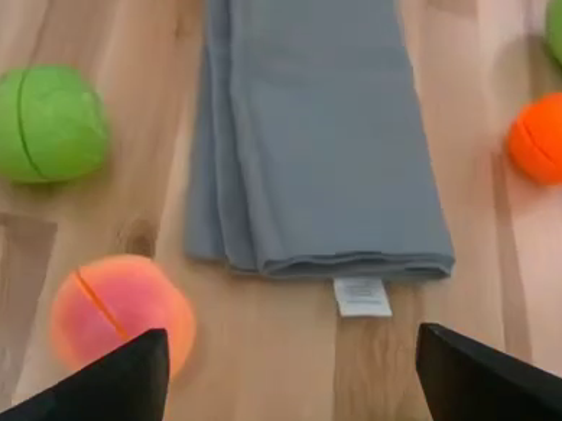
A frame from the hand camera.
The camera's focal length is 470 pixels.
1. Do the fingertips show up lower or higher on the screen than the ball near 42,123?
lower
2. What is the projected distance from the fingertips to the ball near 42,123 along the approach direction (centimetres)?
9.1 cm
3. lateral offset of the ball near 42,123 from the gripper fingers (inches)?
left by 3.5 in
